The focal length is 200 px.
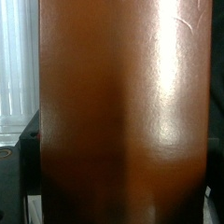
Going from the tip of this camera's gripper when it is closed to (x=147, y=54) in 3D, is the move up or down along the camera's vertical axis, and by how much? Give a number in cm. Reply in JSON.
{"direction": "up", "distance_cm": 2.6}

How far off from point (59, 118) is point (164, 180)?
42mm

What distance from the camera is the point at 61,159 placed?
0.221 ft

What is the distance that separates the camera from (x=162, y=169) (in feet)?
0.231

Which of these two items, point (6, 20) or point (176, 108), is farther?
point (6, 20)

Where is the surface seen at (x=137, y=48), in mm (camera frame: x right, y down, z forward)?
(8, -20, 64)

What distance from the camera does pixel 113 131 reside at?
6.7 cm

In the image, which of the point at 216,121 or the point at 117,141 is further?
the point at 216,121

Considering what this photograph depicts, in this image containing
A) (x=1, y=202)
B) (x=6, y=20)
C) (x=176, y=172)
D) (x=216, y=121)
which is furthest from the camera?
(x=216, y=121)

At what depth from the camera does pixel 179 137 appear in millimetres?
70

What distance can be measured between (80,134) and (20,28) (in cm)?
15.7

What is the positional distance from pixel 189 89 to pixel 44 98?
0.047 meters

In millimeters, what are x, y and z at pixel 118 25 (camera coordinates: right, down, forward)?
(2, -27, 63)

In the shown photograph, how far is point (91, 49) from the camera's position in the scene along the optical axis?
0.207 feet

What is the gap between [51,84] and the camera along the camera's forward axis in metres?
0.064

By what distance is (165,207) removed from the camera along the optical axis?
0.238 ft

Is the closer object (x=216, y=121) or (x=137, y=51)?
(x=137, y=51)

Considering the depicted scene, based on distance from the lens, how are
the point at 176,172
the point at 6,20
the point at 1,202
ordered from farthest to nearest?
the point at 6,20
the point at 176,172
the point at 1,202

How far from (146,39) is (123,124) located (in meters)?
0.028

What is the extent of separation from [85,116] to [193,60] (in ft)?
0.127

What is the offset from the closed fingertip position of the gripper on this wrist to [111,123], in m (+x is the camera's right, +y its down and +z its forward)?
(0.002, -0.004, -0.047)

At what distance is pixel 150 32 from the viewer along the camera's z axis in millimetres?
64

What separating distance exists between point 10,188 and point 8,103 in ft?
0.492

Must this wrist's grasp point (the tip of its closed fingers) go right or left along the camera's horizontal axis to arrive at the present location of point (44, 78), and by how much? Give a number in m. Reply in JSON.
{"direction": "left", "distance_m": 0.019}

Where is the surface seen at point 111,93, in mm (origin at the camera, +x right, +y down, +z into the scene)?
(0, -6, 65)

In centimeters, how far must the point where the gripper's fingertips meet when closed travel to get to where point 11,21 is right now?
14.0

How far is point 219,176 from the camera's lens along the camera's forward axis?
0.074m
